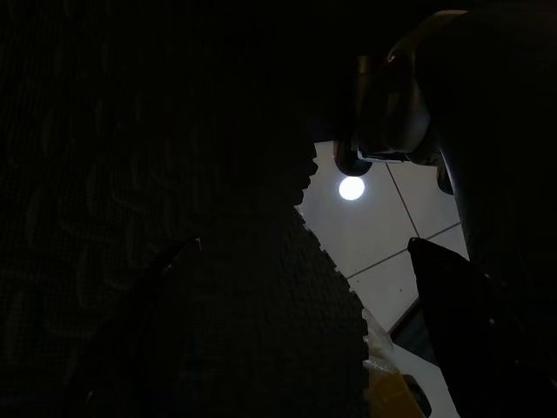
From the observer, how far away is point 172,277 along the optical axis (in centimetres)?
8.9

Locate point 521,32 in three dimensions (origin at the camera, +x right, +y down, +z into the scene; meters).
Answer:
(0.107, -0.078, 0.157)

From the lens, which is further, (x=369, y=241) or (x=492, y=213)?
(x=369, y=241)

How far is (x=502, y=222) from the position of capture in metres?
0.131

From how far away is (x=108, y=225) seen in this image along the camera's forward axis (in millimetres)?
159

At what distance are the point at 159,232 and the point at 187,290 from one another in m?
0.095

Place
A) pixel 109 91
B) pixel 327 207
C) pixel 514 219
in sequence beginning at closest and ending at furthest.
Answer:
pixel 514 219 < pixel 109 91 < pixel 327 207

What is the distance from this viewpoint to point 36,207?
0.457 ft

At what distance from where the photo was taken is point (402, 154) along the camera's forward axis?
0.955ft

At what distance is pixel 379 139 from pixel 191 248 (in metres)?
0.227

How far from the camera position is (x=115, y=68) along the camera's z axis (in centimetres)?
18.6

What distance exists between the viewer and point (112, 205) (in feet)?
0.539

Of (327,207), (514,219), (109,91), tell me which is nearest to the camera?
(514,219)

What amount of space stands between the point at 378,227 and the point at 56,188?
70.6 cm

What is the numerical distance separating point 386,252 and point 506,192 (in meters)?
0.690

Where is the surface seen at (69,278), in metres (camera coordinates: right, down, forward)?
(-0.084, 0.028, 0.139)

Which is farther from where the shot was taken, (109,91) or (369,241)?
(369,241)

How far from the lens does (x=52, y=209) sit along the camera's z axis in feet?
0.469

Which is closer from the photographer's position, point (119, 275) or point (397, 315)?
point (119, 275)

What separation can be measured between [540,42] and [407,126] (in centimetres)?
10.4

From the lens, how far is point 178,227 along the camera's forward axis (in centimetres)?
19.8

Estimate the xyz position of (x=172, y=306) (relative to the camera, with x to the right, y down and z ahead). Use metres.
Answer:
(-0.027, 0.024, 0.087)

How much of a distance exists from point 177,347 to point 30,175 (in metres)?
0.104
